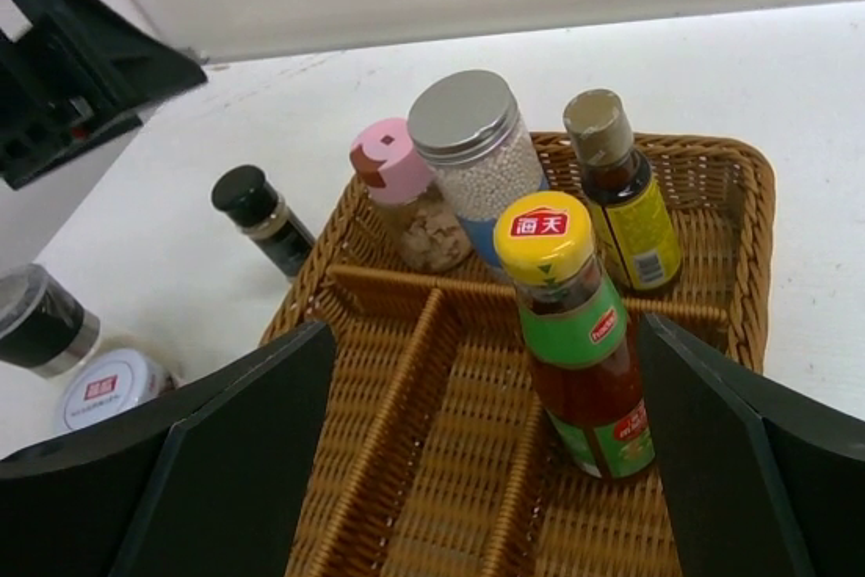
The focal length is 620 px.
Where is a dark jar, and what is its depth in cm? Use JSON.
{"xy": [39, 325], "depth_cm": 37.3}
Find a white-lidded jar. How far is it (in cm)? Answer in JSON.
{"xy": [112, 388], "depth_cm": 35.6}
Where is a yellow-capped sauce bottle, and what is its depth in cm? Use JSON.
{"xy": [568, 325], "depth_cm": 22.1}
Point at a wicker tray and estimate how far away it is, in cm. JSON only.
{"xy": [737, 192], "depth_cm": 38.6}
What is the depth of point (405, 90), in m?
0.627
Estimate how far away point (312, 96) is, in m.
0.671
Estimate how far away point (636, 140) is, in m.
0.406
